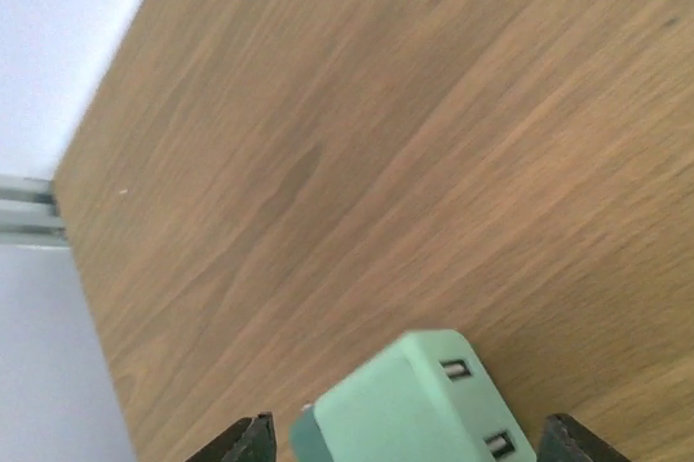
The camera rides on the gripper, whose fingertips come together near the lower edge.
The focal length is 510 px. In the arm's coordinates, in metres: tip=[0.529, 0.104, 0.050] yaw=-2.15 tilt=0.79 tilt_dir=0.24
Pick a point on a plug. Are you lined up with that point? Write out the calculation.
Plug: pixel (409, 448)
Where the gripper would land if it went straight down: (422, 440)
Error right in the picture: about -0.003 m
Error up in the picture: about -0.002 m
Picture right, in the arm's axes = (cos(yaw), sin(yaw)) = (cos(-2.15), sin(-2.15)) = (-0.547, -0.837)
Picture up, in the arm's axes = (-sin(yaw), cos(yaw)) = (0.837, -0.547)
Move = error right * picture right + error up * picture up = -0.003 * (-0.547, -0.837) + (-0.002) * (0.837, -0.547) = (0.000, 0.004) m
Target = tip + move = (0.529, 0.104) + (0.000, 0.004) = (0.529, 0.108) m
Length of the move = sqrt(0.000^2 + 0.004^2) = 0.004 m
Lined up (within 0.02 m)? 0.004 < 0.02, so yes
